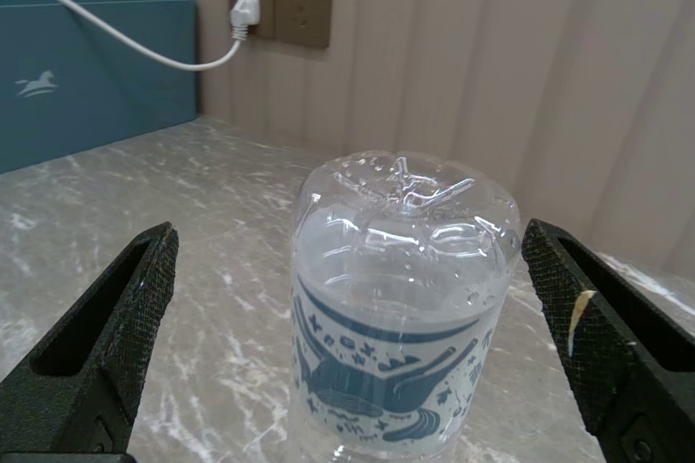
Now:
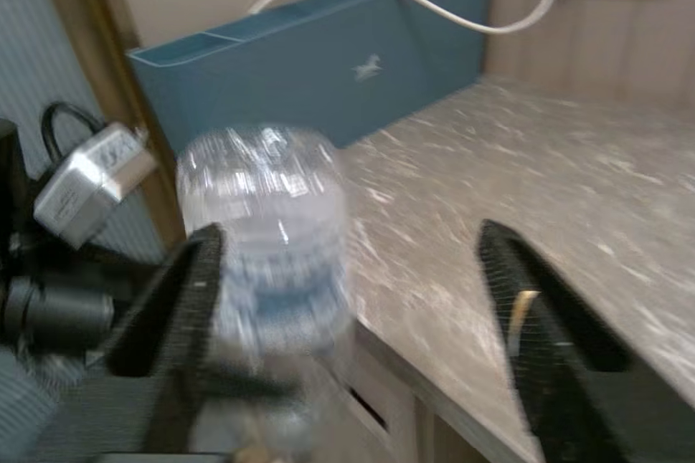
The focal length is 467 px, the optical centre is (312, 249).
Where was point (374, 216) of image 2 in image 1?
[0, 243]
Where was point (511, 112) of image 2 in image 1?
[210, 149]
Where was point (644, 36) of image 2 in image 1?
[314, 90]
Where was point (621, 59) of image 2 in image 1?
[301, 109]
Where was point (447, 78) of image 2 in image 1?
[154, 111]
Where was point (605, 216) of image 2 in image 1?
[242, 247]
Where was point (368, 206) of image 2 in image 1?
[0, 233]
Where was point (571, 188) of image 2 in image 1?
[225, 220]
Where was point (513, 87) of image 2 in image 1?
[222, 128]
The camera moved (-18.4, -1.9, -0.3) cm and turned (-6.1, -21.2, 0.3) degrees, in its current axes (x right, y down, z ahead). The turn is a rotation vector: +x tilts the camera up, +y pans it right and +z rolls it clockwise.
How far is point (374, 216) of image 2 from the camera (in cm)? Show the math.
Match in image 1: (0, 243)
Lens distortion: small
With the camera's turn undone = (0, 243) rotated by (6.1, 21.2, -0.3) degrees = (207, 198)
Parallax in x = 207 − 374 = -167 px
Pixels from centre = 207 − 312 = -105 px
Depth = (focal length × move right − pixels from centre × move ahead) ÷ parallax = (467 × (-18.4) − (-105) × (-0.3)) ÷ (-167) = (-8592.8 − 31.5) ÷ (-167) = -8624.3 ÷ (-167) = 51.6 cm
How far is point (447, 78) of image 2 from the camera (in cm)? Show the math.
Match in image 1: (154, 111)
Lens distortion: small
With the camera's turn undone = (154, 111) rotated by (6.1, 21.2, -0.3) degrees = (329, 64)
Parallax in x = 329 − 447 = -118 px
Pixels from centre = 329 − 312 = 17 px
Depth = (focal length × move right − pixels from centre × move ahead) ÷ parallax = (467 × (-18.4) − 17 × (-0.3)) ÷ (-118) = (-8592.8 − (-5.1)) ÷ (-118) = -8587.7 ÷ (-118) = 72.8 cm
